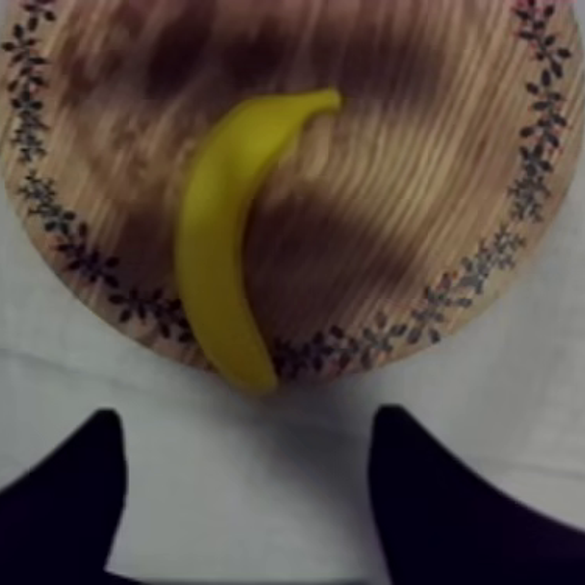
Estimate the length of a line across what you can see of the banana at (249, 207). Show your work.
True size ≈ 12.7 cm
Edge pixels: (213, 366), (274, 97)
Apparent size = √((274 − 213)² + (366 − 97)²) = 276 px
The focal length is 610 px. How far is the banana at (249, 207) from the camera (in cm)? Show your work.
Distance = focal length × true size / apparent size = 610 × 12.7 / 276 = 28.1 cm
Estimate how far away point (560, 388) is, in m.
0.303
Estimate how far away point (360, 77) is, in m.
0.277
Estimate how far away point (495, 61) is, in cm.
26.5
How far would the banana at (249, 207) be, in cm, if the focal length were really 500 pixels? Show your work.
Distance = focal length × true size / apparent size = 500 × 12.7 / 276 = 23.0 cm
